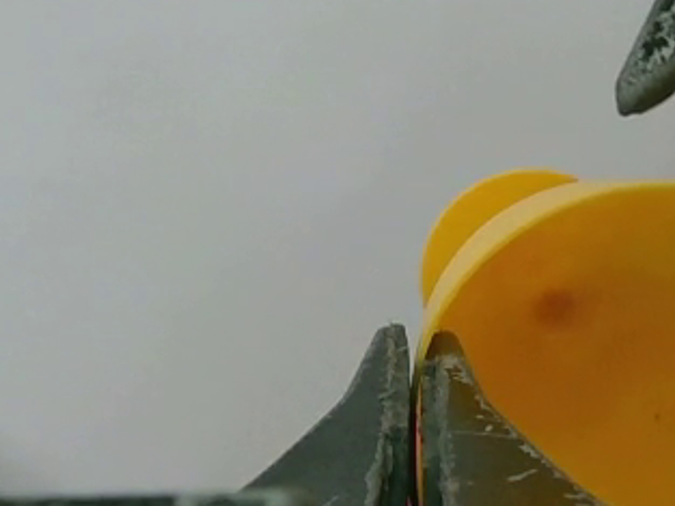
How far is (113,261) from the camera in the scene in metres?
0.617

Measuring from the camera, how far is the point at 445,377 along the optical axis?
118 millimetres

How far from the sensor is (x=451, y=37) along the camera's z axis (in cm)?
58.4

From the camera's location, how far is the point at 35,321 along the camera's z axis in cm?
62.5

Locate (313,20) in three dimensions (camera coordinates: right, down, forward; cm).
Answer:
(-1.6, -16.3, 59.2)

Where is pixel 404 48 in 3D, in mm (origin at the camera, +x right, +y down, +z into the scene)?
(47, -144, 588)

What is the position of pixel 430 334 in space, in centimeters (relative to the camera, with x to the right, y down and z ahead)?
(1.6, 1.4, 14.1)

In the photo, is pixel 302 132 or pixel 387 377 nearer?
pixel 387 377

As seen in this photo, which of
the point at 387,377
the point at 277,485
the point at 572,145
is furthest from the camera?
the point at 572,145

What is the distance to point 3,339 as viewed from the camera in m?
0.628

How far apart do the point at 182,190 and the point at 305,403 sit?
0.176m

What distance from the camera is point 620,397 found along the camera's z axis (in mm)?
170

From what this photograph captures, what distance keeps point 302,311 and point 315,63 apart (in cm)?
17.5

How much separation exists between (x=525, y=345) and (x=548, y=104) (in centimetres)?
44.3

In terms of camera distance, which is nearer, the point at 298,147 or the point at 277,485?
the point at 277,485

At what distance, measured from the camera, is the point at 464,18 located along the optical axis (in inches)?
22.93

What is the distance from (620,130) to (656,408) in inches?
17.60

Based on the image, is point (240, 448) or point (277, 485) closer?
point (277, 485)

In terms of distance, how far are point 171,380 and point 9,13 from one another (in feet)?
0.932

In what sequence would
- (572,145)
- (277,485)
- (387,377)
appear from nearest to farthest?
1. (277,485)
2. (387,377)
3. (572,145)

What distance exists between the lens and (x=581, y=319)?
17.0 cm

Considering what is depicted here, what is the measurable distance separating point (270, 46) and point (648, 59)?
0.423m

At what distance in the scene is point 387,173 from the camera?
1.952 feet
